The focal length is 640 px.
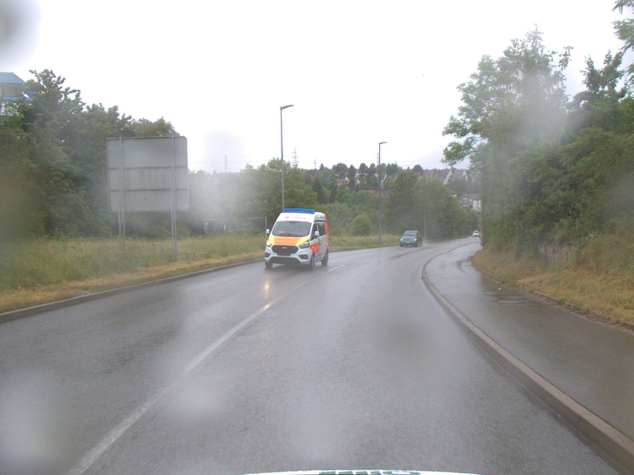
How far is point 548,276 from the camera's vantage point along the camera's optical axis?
16388 mm

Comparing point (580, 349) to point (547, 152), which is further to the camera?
point (547, 152)

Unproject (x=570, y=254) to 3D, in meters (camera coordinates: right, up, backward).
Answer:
(6.41, -0.42, -16.02)

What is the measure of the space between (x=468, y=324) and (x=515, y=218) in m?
14.2

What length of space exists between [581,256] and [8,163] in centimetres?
3298

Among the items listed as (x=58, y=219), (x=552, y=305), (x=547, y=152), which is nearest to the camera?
(x=552, y=305)

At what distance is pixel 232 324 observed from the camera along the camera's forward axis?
34.8 feet

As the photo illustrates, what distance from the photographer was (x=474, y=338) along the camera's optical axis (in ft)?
31.9

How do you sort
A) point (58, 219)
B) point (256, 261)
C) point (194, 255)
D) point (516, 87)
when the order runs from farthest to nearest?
point (58, 219) > point (256, 261) > point (194, 255) > point (516, 87)

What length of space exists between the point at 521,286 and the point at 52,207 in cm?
2867

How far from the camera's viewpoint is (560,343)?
8393 mm

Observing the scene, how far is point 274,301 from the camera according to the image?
14422mm

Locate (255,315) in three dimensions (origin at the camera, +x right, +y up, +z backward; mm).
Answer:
(-1132, -1378, -11926)

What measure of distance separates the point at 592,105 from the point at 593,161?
12.6 ft

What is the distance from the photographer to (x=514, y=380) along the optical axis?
7.06 m

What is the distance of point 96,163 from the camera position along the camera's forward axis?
43.1m

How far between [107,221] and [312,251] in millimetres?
21513

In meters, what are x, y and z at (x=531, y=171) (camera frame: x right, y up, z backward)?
(6.83, 2.01, -20.17)

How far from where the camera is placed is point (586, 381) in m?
6.32

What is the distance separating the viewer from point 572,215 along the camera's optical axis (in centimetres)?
1688

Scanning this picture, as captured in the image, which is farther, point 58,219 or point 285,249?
point 58,219

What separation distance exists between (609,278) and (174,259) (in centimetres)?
1472

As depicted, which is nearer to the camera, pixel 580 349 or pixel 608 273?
pixel 580 349
